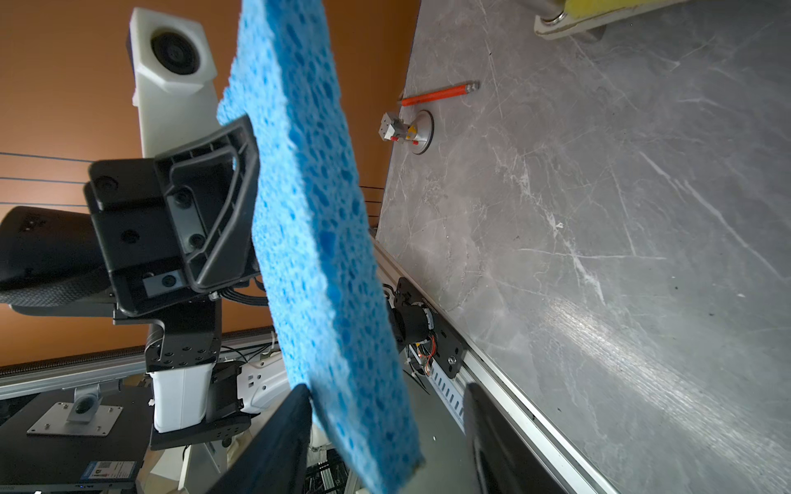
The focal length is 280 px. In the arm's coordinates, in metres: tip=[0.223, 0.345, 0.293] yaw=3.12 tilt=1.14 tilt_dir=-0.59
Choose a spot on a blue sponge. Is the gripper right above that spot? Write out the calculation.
Blue sponge: pixel (314, 248)
Going straight down, the gripper lands at: (383, 397)
Gap right in the image ~ 0.019 m, after correcting for the viewing angle (in raw pixels, the point is left of the landing spot)
Gap up in the image ~ 0.047 m
Image right, in the arm's axes = (cos(yaw), sin(yaw)) = (cos(3.12), sin(3.12)) = (-1.000, 0.022)
Image up, in the arm's axes = (-sin(yaw), cos(yaw)) = (-0.022, -1.000)
Move = gap right * image right + gap up * image up = 0.019 * (-1.000, 0.022) + 0.047 * (-0.022, -1.000) = (-0.020, -0.047) m
New position = tip + move = (0.223, 0.345) + (-0.020, -0.047) = (0.203, 0.298) m
Distance to move = sqrt((-0.020)**2 + (-0.047)**2) = 0.051 m
Lined up (within 0.02 m)? 0.051 >= 0.02, so no
